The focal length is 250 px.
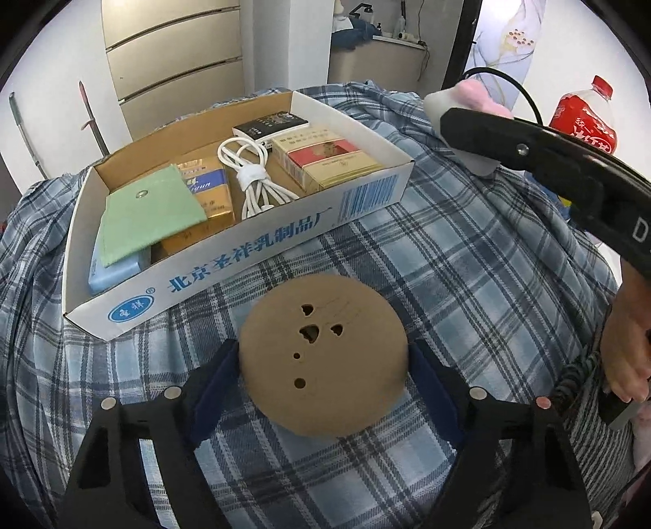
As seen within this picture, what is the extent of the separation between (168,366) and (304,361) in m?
0.077

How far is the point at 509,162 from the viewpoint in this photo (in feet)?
0.221

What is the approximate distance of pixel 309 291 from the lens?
11.9 centimetres

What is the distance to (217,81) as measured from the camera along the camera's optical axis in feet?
2.340

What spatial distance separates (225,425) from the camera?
0.099 metres

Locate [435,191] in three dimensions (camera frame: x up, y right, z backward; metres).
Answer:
(0.077, 0.102, -0.206)

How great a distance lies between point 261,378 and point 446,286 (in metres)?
0.125

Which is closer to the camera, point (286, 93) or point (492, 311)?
point (492, 311)

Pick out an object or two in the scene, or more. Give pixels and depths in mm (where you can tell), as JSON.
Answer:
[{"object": "round brown disc", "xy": [323, 358], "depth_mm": 102}, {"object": "pink-and-white plush toy", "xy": [468, 101], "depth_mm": 73}, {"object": "beige fridge", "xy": [171, 53]}, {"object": "green pouch", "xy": [150, 213], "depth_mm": 126}, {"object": "red bottle", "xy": [586, 118]}, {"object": "white cable", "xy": [256, 179]}]

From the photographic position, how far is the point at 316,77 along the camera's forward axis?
1016 millimetres

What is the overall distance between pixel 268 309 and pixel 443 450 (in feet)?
0.387

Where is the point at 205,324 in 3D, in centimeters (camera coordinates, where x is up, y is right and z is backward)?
(-2.8, -6.7, -12.6)

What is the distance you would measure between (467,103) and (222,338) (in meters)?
0.164

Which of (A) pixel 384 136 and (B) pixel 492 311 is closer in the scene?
(B) pixel 492 311

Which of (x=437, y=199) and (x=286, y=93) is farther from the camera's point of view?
(x=286, y=93)

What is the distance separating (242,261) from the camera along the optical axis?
5.35 inches

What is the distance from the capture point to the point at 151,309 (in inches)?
4.49

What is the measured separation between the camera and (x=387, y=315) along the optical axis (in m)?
0.113
